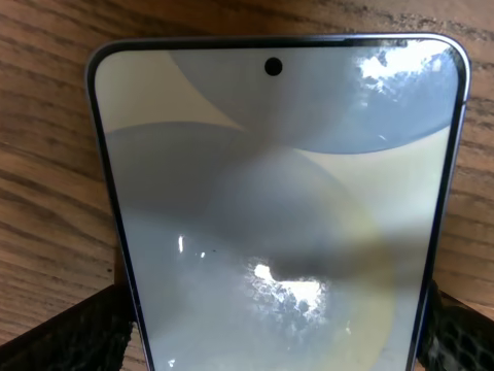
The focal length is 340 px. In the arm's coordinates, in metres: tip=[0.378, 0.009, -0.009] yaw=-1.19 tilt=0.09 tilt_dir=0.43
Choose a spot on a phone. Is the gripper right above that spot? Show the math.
Phone: pixel (278, 138)
Going straight down, the gripper lands at: (274, 304)
Error right in the image: about 0.001 m
Error up in the image: about 0.050 m
Image right, in the arm's axes = (cos(yaw), sin(yaw)) = (cos(-1.19), sin(-1.19)) = (0.372, -0.928)
Image up, in the arm's axes = (-sin(yaw), cos(yaw)) = (0.928, 0.372)
Move = error right * image right + error up * image up = 0.001 * (0.372, -0.928) + 0.050 * (0.928, 0.372) = (0.047, 0.018) m
Target = tip + move = (0.378, 0.009) + (0.047, 0.018) = (0.425, 0.027) m
Distance to move = sqrt(0.047^2 + 0.018^2) = 0.050 m
Lined up (within 0.02 m)? 0.050 >= 0.02, so no
